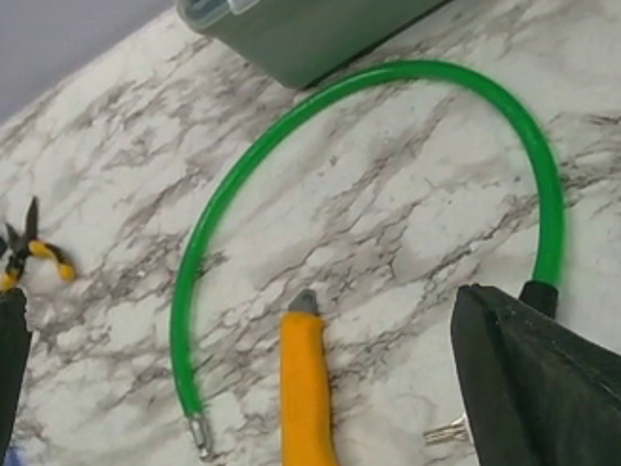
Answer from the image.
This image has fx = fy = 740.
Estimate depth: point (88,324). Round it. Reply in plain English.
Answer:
From the viewpoint of this photo, point (88,324) is 60cm away.
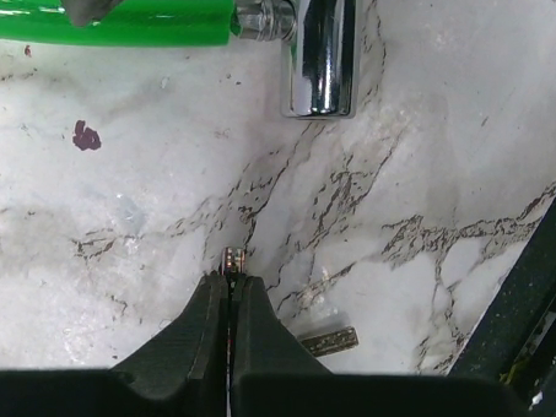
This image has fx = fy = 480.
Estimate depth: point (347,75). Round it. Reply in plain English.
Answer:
From the viewpoint of this photo, point (347,75) is 13cm away.
